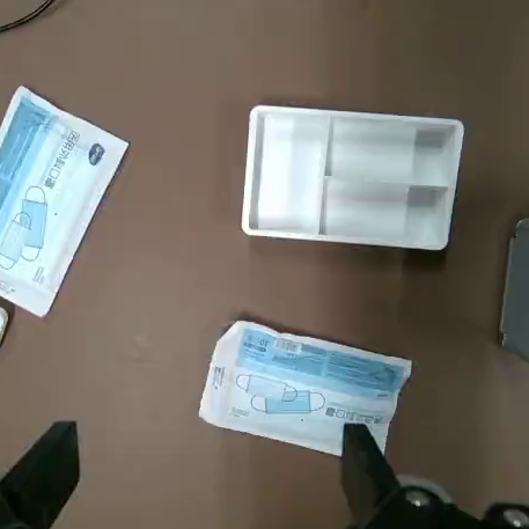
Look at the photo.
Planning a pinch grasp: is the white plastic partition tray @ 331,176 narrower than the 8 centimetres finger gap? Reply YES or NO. NO
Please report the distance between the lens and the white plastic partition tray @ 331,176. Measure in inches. approximately 20.9 inches
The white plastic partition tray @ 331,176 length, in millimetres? approximately 236 millimetres
